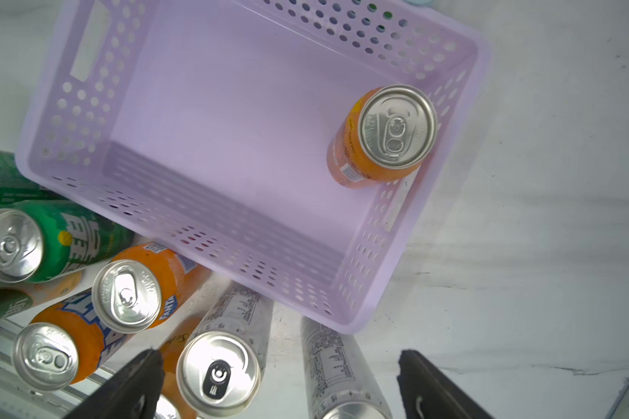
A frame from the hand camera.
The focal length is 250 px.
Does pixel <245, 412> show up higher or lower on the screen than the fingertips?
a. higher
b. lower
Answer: b
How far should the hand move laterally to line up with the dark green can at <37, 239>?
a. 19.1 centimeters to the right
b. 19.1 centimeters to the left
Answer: b
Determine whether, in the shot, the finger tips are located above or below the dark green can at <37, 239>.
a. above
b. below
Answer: b
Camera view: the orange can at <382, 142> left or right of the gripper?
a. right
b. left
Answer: a
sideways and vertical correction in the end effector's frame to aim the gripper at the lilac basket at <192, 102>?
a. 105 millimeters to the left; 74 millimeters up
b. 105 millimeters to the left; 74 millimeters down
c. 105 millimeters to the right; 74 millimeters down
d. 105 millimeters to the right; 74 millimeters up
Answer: a
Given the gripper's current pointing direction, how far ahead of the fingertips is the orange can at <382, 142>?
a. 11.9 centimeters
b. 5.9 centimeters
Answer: a
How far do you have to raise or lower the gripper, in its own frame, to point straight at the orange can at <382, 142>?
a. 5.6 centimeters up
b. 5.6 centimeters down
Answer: a
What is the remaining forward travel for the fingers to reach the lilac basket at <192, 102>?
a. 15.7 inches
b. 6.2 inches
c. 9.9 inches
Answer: c
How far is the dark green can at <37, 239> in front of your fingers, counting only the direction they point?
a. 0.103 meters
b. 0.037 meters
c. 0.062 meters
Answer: a
